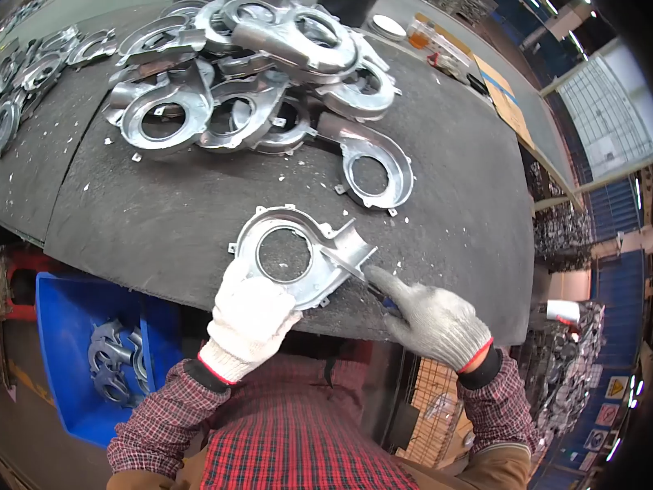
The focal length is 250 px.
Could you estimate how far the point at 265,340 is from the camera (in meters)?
0.291

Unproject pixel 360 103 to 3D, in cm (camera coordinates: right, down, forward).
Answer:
(6.1, -22.7, 35.9)

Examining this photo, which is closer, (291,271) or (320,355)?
(291,271)

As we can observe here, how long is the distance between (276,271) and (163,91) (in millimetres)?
369

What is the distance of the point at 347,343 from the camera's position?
0.573 metres

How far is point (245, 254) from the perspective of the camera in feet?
1.172

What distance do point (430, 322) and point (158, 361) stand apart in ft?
1.932

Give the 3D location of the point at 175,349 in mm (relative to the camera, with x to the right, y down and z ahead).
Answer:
(-376, 271, 517)

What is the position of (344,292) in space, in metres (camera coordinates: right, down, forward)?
(0.030, 0.076, 0.402)

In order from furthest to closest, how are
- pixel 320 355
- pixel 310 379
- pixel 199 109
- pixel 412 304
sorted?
pixel 320 355 > pixel 310 379 > pixel 199 109 > pixel 412 304

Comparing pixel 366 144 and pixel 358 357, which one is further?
pixel 358 357

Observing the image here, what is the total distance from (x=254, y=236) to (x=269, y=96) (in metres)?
0.238

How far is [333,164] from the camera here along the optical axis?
433mm

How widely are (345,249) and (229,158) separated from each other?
0.800 ft

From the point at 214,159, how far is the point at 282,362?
0.414 m

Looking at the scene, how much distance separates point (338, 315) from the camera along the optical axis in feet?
1.278

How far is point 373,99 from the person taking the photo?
0.372 m

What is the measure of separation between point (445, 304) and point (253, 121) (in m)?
0.380

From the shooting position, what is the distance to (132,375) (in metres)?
0.587

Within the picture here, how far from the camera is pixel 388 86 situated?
1.263ft

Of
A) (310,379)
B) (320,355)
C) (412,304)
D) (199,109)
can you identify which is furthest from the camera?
(320,355)

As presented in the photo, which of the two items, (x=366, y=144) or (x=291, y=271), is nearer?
(x=291, y=271)

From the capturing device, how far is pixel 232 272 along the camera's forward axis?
31.9cm
